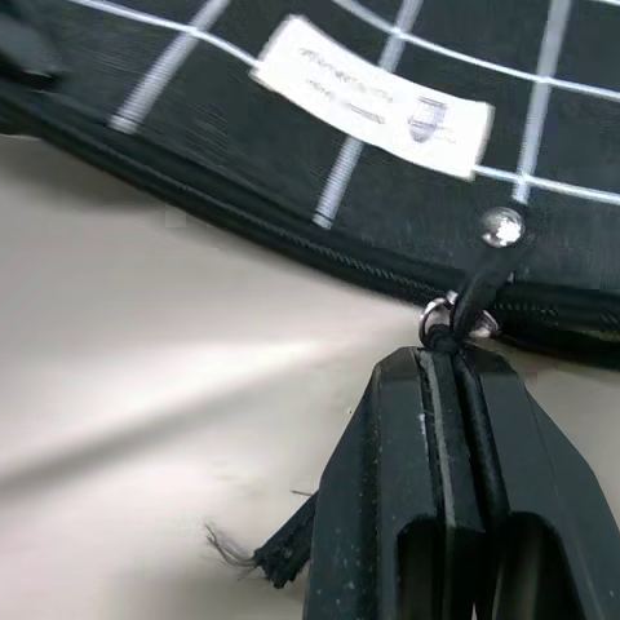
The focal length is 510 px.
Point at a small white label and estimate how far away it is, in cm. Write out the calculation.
Position in the image: (434, 129)
Edges: (266, 47), (482, 149)
Span in the image = √((482 - 266)² + (149 - 47)²) = 239 px
Actual span ≈ 5.4 cm
Distance = focal length · actual span / span in the image = 510 · 5.4 / 239 = 11.5 cm
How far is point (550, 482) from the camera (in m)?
0.061
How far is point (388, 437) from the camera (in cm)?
6.5
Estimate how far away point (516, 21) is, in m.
0.139
